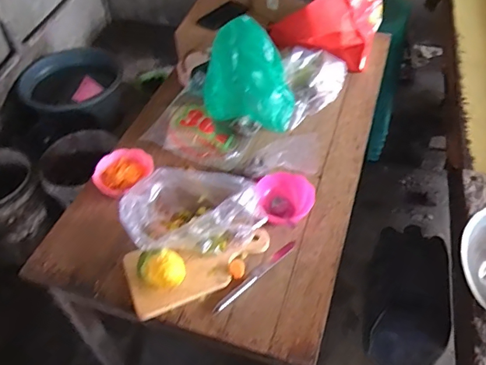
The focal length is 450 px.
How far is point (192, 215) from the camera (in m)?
0.844
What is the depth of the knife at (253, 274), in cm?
88.3
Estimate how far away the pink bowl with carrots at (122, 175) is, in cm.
104.7
